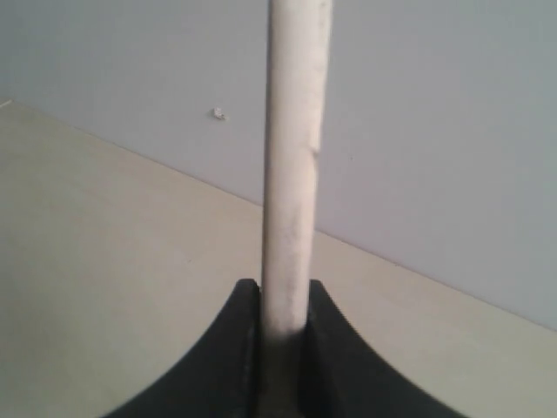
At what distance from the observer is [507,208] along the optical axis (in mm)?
380

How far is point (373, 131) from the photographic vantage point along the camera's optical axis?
41.2cm

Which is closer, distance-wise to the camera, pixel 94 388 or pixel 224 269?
pixel 94 388

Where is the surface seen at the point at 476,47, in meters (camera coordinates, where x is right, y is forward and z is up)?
(0.146, 0.318, 0.106)

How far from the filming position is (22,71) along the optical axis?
2.472ft

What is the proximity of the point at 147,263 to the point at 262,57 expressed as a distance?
0.908ft

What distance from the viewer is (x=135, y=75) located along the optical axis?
578 mm

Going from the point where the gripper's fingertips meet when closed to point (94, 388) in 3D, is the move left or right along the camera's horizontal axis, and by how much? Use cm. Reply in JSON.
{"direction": "left", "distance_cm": 17.1}

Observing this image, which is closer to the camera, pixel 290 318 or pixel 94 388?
pixel 290 318

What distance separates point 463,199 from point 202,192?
35.6cm

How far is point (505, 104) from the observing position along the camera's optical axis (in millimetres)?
329

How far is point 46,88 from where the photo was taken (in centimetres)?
73.9

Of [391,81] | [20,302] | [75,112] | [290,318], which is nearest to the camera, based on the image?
[290,318]

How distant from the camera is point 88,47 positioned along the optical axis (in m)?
0.602

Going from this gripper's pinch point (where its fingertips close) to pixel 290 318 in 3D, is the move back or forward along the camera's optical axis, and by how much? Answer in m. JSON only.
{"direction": "back", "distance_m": 0.032}

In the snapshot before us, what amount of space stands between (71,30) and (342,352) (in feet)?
2.141

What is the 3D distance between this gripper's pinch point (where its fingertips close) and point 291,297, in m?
0.036

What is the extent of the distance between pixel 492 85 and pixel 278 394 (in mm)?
309

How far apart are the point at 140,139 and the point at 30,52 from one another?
0.238m

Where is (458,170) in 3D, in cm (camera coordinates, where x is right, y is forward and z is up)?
(16.1, 38.5, 2.0)

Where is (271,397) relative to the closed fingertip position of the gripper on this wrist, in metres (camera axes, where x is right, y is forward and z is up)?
(-0.001, -0.026, -0.013)

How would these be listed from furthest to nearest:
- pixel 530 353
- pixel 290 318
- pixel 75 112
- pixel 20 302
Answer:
pixel 75 112
pixel 20 302
pixel 530 353
pixel 290 318

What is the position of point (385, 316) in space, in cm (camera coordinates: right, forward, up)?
(11.5, 45.6, -13.2)

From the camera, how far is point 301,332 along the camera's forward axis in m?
0.091

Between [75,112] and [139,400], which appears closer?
[139,400]

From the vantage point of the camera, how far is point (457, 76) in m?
0.337

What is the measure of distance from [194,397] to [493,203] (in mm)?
381
